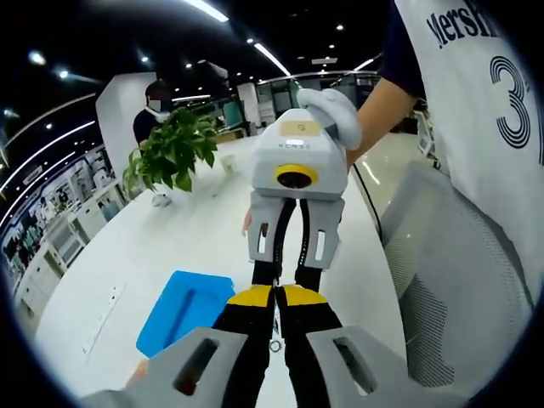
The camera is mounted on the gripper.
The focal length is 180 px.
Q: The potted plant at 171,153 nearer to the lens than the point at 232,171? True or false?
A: True.
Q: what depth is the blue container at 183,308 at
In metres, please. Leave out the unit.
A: 0.25
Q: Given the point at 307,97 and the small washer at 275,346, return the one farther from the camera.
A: small washer at 275,346
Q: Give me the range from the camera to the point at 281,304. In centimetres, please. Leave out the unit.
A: 9
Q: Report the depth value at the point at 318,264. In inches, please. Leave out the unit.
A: 6
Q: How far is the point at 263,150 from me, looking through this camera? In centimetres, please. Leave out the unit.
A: 11
